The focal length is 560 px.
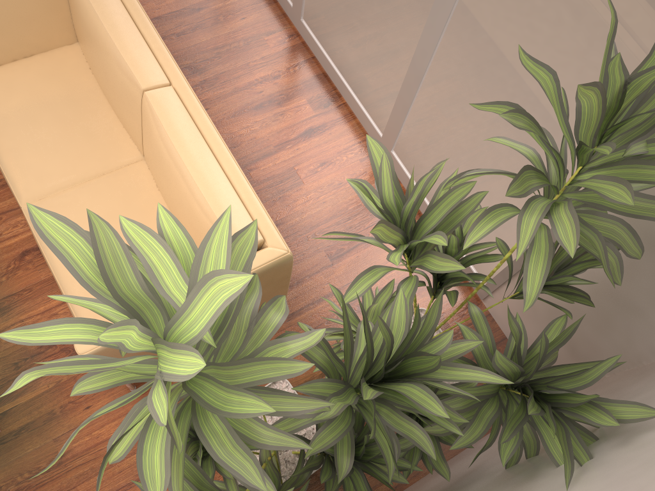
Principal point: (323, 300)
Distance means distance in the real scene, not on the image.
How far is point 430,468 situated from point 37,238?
192cm

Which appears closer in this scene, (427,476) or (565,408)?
(565,408)

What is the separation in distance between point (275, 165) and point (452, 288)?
3.98 ft

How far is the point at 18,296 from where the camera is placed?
2.79m

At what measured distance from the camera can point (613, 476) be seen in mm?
1269

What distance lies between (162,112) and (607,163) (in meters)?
1.66

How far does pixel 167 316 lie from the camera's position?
1.11 meters

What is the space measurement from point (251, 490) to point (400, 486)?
5.59ft

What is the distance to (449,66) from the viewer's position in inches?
95.6

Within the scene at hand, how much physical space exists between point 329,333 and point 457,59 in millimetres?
1271

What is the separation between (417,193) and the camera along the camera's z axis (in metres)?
1.58

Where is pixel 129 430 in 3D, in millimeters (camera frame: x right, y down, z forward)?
(-374, 251, 1089)

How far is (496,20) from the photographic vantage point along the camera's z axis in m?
2.08

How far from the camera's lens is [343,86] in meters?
3.32

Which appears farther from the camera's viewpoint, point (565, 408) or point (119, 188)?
point (119, 188)

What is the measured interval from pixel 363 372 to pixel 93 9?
1944 mm

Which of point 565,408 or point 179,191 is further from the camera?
point 179,191

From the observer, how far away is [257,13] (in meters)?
3.53

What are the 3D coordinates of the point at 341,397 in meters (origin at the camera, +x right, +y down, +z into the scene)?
(0.05, 0.27, 1.59)

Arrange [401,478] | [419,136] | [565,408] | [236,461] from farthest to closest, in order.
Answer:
1. [419,136]
2. [401,478]
3. [565,408]
4. [236,461]

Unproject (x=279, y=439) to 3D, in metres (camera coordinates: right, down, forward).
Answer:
(-0.09, 0.28, 1.15)

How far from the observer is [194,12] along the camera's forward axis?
3474 mm

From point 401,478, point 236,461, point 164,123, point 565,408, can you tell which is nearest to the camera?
point 236,461
